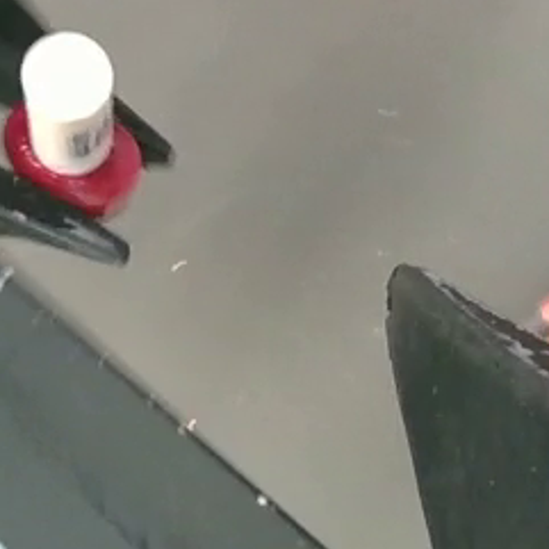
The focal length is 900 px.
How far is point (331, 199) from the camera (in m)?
0.462
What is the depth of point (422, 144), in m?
0.453
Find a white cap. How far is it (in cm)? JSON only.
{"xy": [64, 74], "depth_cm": 16.5}
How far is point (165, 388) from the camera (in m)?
0.467
